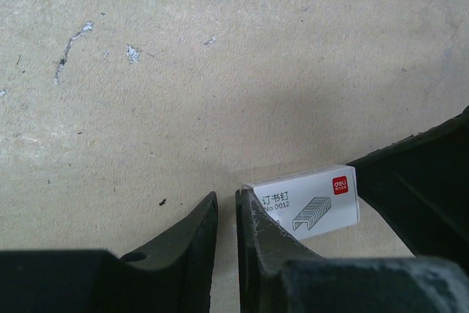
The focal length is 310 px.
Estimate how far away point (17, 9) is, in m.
0.124
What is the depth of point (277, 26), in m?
0.158
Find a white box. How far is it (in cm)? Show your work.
Location: (307, 199)
Opposite edges: (298, 173), (311, 236)
Apparent size = sqrt((311 - 298)^2 + (236 - 173)^2) = 64 px
Actual size ≈ 3.2 cm
Distance from the camera = focal length * actual size / apparent size = 310 * 3.2 / 64 = 15.5 cm
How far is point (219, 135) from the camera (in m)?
0.151
